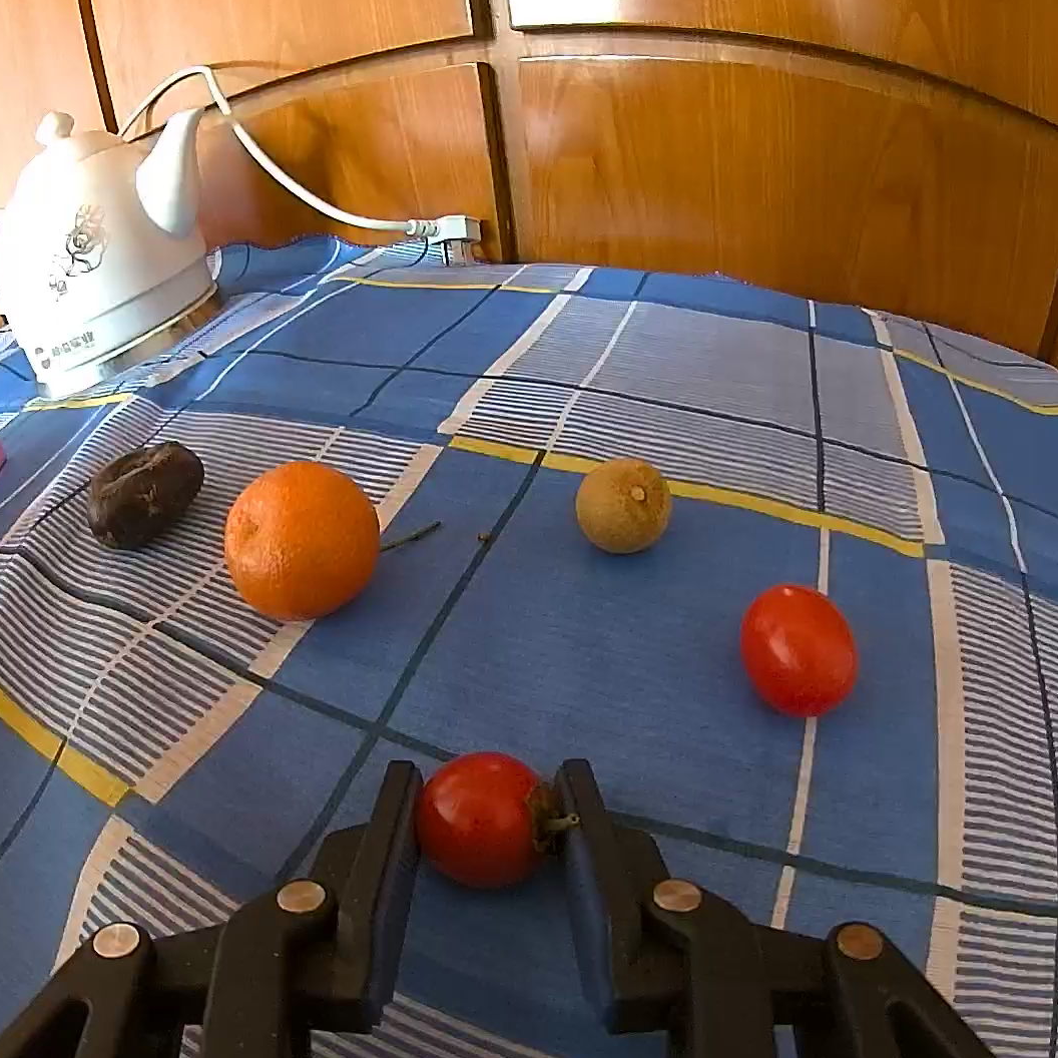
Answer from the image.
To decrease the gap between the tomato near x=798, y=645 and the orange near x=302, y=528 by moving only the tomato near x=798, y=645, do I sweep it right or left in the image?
left
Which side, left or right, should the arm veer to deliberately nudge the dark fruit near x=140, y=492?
left
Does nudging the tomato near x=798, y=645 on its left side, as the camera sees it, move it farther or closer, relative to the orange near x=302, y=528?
farther
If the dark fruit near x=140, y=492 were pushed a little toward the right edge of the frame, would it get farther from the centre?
no
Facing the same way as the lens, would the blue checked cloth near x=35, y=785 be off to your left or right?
left
